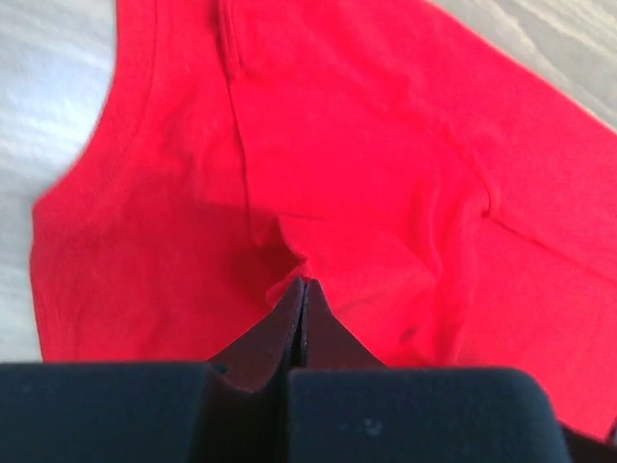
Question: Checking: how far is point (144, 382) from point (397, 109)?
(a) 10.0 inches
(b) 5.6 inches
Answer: a

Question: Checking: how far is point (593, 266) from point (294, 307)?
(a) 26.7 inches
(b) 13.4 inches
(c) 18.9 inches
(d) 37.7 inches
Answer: b

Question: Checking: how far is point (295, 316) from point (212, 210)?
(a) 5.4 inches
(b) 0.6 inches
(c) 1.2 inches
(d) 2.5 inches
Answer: a

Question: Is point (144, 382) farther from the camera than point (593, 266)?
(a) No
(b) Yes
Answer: a

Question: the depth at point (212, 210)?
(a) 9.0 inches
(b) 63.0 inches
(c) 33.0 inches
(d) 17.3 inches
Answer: a

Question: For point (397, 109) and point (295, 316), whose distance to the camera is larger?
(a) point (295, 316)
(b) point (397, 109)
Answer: b

